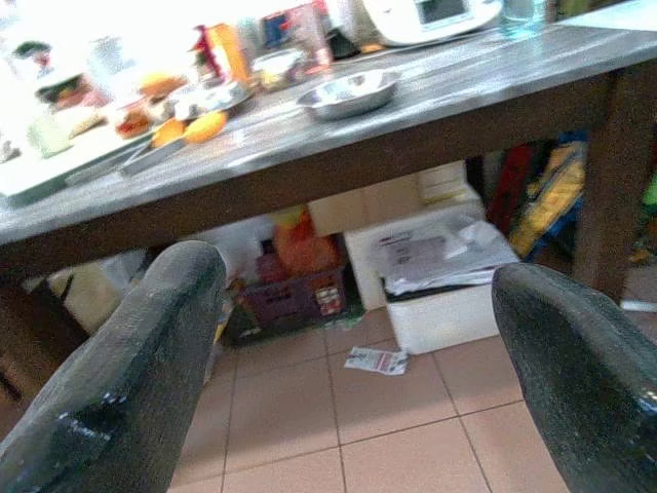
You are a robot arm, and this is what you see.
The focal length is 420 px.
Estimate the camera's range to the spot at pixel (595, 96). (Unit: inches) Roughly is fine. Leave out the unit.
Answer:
22
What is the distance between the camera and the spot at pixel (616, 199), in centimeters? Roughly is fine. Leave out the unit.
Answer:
65
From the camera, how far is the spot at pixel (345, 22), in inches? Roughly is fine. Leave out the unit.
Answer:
40
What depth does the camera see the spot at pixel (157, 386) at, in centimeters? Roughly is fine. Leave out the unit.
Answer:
6
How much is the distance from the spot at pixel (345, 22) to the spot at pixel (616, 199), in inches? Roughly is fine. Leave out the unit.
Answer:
29
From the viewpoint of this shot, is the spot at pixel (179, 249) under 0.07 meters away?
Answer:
no
